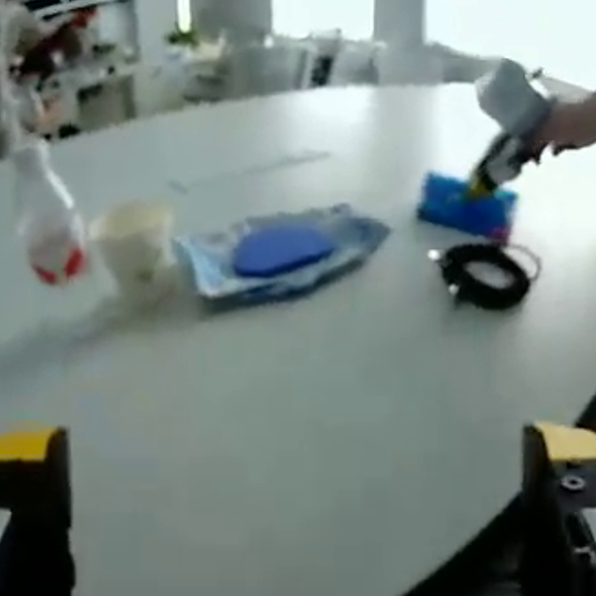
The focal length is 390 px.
If the paper cup located at column 132, row 234 and the blue lid located at column 277, row 250 swapped places, on which side of the paper cup located at column 132, row 234 would the blue lid located at column 277, row 250 then be in the image, left or right? left
Trimming the picture from its left side, which would disappear sooner: the paper cup located at column 132, row 234 or the blue lid located at column 277, row 250? the paper cup
If you ran a tape measure from the lens to each object, which of the blue tissue pack located at column 447, row 205 or the paper cup located at column 132, row 234 would give the smaller reading? the paper cup
